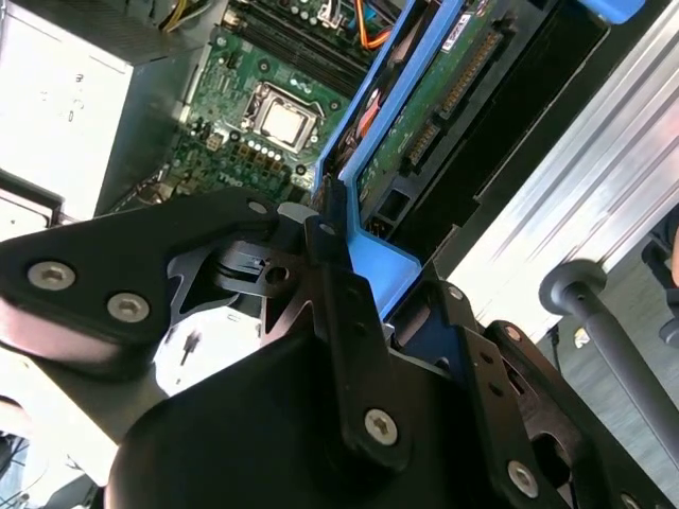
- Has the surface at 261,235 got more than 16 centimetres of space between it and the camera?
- no
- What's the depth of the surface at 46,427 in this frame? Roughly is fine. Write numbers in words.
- seven centimetres
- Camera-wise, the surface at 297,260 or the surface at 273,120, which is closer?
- the surface at 297,260
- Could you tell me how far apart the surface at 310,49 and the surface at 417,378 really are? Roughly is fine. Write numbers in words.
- thirty-six centimetres
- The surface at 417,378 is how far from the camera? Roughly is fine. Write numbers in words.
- nine centimetres
